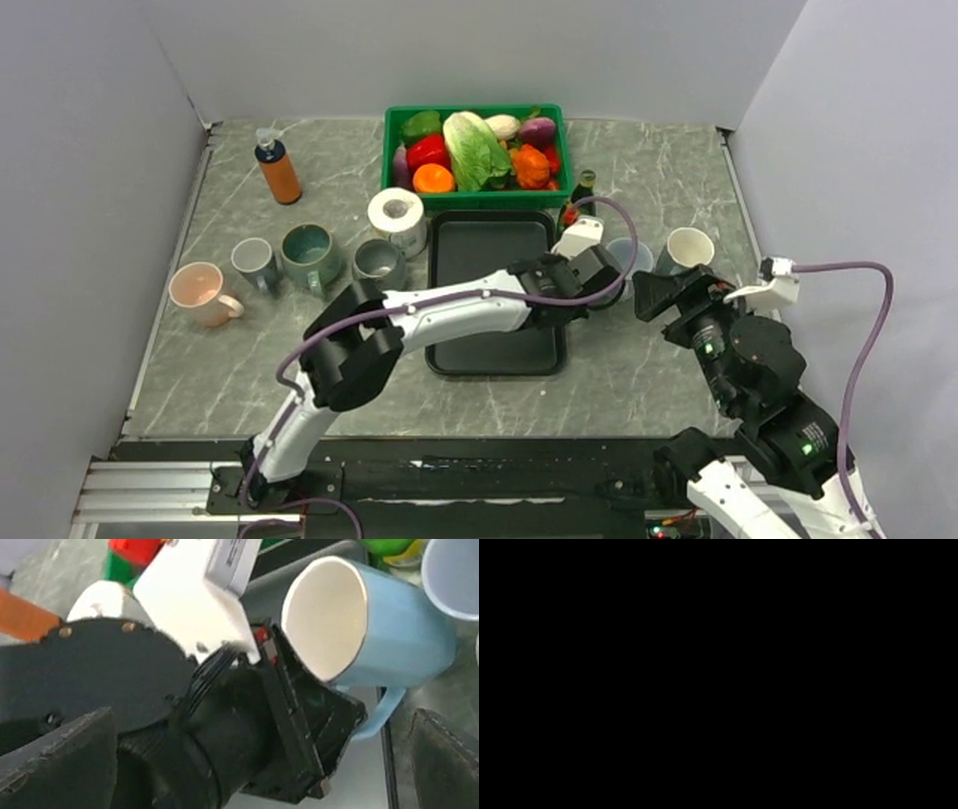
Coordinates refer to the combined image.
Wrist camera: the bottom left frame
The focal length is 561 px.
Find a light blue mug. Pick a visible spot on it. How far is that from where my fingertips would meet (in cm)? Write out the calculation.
Where the fingertips would meet: at (262, 723), depth ≈ 14.9 cm
Light blue mug: at (393, 636), depth ≈ 34.2 cm
Forward = object depth - fingertip depth = 34.2 - 14.9 = 19.3 cm
Right of the fingertips ≈ 7.3 cm
Down from the fingertips ≈ -2.9 cm
Total distance = √(forward² + right² + down²) = √(19.3² + 7.3² + (-2.9)²) = 20.8 cm
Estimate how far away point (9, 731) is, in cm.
16.3
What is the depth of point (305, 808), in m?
0.463
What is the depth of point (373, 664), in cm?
34.3
